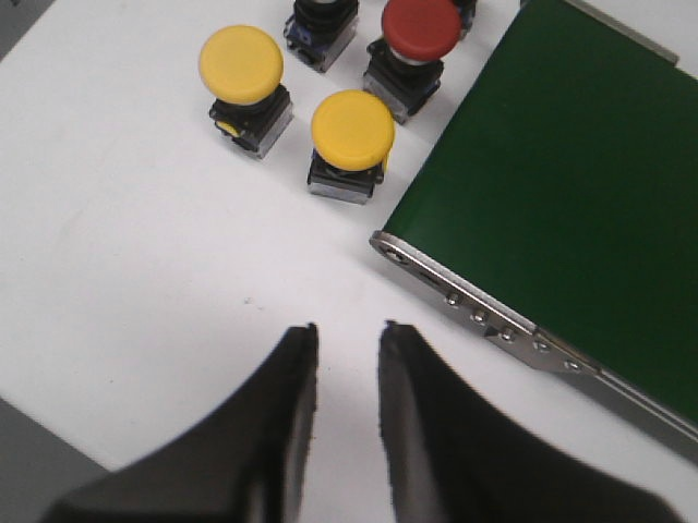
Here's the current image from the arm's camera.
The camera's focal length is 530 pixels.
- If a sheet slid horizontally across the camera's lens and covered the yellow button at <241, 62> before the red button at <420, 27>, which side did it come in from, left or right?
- left
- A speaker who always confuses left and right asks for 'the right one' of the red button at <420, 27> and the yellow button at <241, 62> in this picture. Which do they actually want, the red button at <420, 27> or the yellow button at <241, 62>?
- the yellow button
